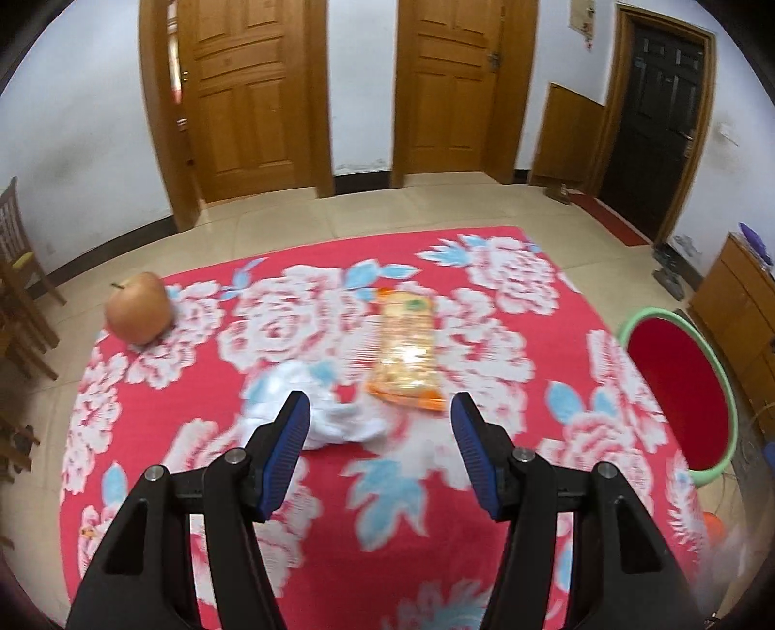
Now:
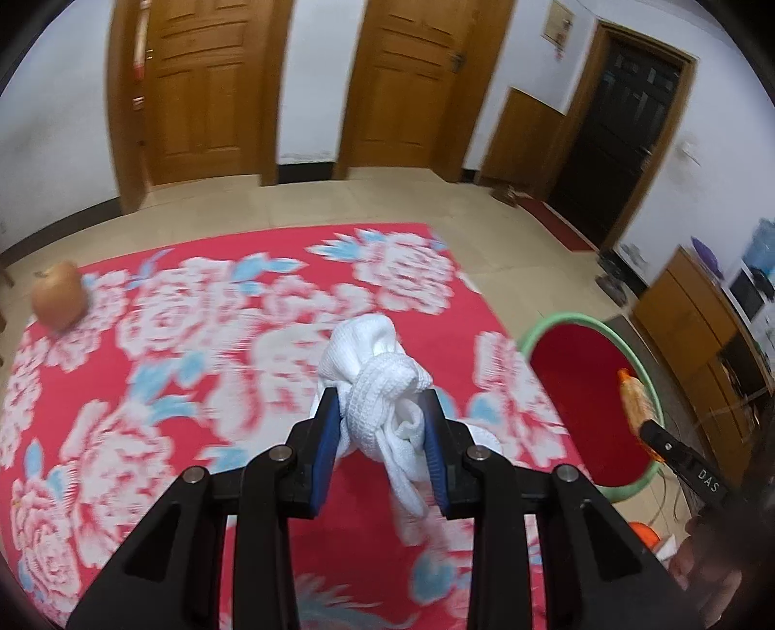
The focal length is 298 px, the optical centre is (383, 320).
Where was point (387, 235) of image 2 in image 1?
[488, 240]
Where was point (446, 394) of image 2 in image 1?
[572, 390]
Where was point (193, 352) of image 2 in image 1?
[319, 362]
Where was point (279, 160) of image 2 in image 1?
[335, 172]
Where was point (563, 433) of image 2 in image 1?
[664, 420]
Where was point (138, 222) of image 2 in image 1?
[195, 238]
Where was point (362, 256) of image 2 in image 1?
[470, 261]
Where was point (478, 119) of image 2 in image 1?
[524, 118]
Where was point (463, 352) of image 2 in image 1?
[579, 349]
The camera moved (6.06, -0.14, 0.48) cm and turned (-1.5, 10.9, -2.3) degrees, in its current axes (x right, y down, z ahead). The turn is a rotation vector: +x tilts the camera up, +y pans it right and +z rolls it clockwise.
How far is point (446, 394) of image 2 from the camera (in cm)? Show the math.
Same point in image 1: (572, 390)
Lens distortion: too large to triangulate
Depth by eye ≈ 22.2 cm
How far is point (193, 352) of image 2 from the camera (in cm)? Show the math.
Same point in image 1: (319, 362)
Lens distortion: too large to triangulate
Depth by eye ≈ 20.0 cm
